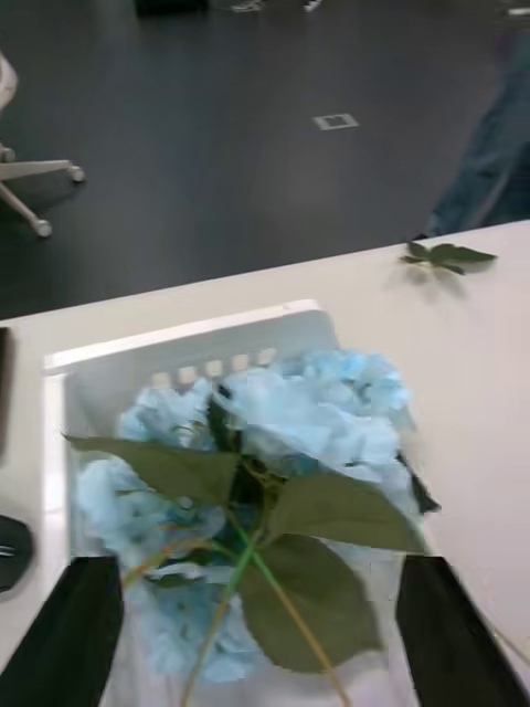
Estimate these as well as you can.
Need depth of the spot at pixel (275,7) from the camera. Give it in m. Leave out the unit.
3.61

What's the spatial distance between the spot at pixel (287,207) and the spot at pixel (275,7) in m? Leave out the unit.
2.82

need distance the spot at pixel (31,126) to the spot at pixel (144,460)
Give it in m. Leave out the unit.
2.77

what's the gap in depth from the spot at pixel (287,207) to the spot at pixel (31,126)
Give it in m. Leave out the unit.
0.42

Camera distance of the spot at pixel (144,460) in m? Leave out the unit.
0.24

